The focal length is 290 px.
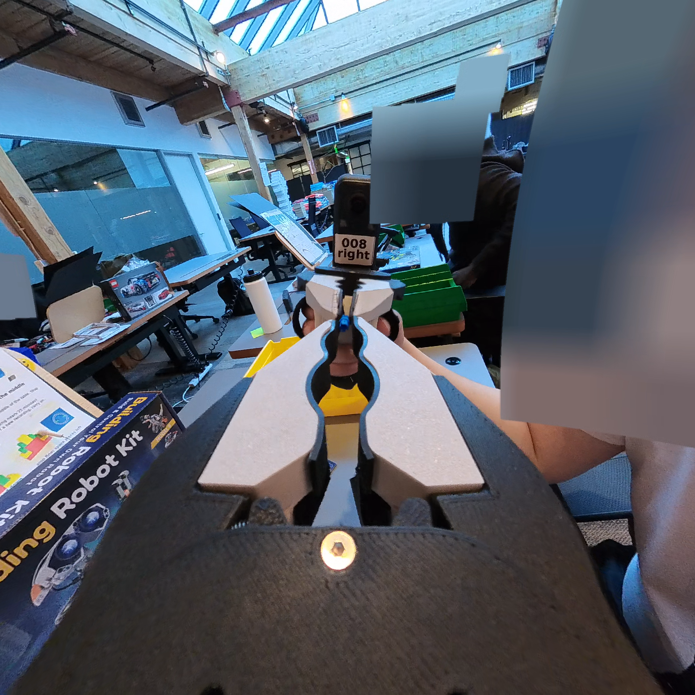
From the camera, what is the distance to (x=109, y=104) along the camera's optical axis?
4.323m

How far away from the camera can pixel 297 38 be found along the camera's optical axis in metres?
4.561

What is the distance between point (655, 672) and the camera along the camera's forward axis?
0.271 metres

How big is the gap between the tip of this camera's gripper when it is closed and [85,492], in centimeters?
35.0

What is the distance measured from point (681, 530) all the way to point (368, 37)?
6407 millimetres

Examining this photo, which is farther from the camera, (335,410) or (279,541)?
(335,410)

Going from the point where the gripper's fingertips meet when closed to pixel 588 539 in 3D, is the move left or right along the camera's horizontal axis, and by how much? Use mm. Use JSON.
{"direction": "right", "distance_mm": 380}

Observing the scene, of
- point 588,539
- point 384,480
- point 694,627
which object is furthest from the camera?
point 588,539

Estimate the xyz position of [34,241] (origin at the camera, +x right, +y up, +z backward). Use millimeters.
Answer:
(-2494, 847, -2324)

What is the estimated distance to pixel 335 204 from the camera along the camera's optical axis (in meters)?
0.266

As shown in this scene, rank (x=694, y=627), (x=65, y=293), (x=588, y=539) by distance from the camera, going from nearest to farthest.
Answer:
(x=694, y=627)
(x=588, y=539)
(x=65, y=293)

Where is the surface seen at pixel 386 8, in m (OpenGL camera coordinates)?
(0.571, 4.935, -4.241)

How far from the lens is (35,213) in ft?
7.559

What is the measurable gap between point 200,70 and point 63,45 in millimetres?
1586

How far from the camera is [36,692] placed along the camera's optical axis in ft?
0.130

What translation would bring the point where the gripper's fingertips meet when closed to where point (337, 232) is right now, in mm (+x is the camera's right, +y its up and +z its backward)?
(-9, 96, -128)

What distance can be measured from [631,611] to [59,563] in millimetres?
597

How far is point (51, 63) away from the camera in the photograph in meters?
3.592

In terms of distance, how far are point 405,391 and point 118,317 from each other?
7.683ft

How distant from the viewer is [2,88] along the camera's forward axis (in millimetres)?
3167

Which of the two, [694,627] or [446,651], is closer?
[446,651]

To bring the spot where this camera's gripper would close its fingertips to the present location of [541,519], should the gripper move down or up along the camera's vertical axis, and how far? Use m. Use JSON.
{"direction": "down", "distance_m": 0.049}

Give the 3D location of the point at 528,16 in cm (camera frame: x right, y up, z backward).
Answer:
(306.3, 560.2, -494.0)

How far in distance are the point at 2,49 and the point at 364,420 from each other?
5862 mm

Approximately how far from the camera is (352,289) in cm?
25.4

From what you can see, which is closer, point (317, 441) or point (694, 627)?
point (317, 441)

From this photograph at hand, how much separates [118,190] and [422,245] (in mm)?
5284
